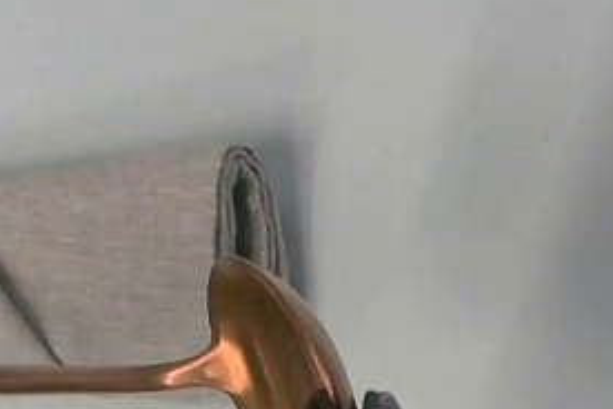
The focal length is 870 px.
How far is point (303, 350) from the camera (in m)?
0.16
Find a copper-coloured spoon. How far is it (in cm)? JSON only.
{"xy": [272, 356], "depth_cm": 16.4}
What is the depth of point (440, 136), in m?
0.29
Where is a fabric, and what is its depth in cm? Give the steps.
Position in the image: (58, 263)
Edges: (40, 169), (67, 363)
Span in pixels = √((67 − 40)² + (363 − 169)²) = 196 px
Physical span ≈ 7.9 cm
Depth = focal length × physical span / span in pixels = 870 × 7.9 / 196 = 35.1 cm
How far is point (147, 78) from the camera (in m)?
0.35
